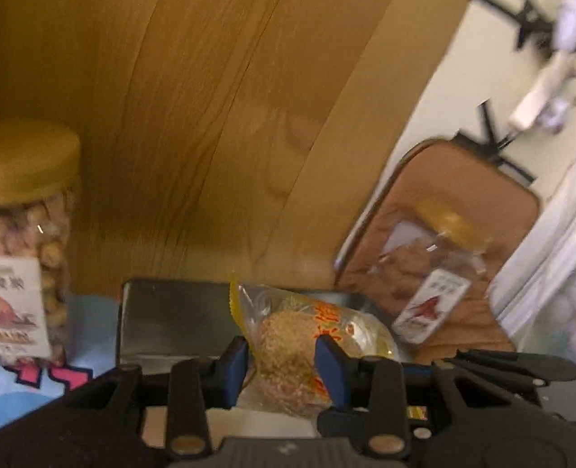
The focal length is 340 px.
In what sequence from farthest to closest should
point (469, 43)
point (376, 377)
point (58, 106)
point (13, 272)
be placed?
point (469, 43) → point (58, 106) → point (13, 272) → point (376, 377)

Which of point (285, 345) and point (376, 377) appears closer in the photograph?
point (376, 377)

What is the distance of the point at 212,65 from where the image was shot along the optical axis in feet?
0.799

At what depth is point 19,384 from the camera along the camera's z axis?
0.530 ft

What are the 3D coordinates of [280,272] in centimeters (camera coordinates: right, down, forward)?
(-0.9, 4.5, 39.6)

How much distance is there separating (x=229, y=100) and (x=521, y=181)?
443mm

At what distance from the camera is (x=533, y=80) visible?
324 mm

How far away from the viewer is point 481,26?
273 mm

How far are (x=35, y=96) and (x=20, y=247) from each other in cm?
14.9

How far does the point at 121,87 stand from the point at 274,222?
206 mm

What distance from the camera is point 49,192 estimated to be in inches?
5.92

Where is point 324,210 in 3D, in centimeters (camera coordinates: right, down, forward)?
(4.0, -2.6, 36.7)

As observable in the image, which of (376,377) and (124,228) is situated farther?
(124,228)

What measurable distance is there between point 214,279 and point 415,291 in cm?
21.7

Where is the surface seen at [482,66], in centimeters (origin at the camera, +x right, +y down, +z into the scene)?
(22.0, -19.8, 30.3)

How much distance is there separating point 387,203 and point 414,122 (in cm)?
9.7

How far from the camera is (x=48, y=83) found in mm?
201

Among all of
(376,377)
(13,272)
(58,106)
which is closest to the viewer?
(376,377)

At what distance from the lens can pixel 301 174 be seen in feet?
1.091

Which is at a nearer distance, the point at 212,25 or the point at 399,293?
the point at 212,25

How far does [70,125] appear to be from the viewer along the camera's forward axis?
0.751ft

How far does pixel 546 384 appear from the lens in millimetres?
122

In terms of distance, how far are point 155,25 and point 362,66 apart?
182 mm
